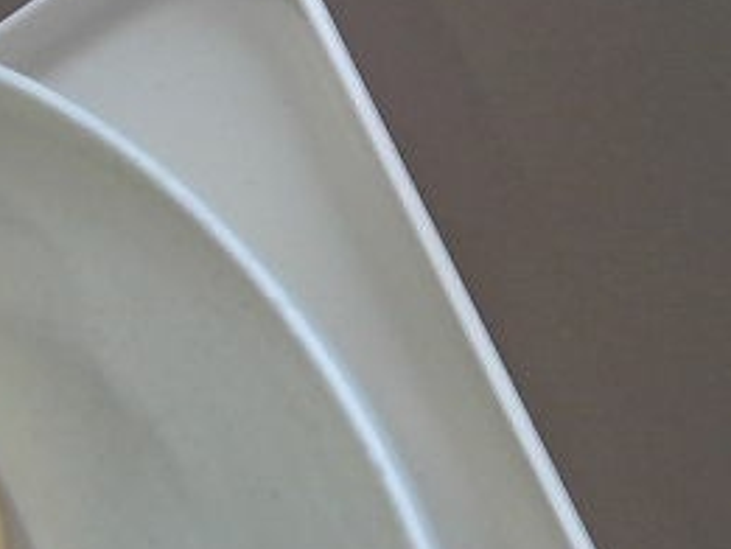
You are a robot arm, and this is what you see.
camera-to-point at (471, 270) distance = 9.5 in.
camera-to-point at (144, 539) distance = 8.9 in.
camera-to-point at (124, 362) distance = 8.7 in.
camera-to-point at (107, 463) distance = 8.9 in.
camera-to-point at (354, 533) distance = 7.9 in.
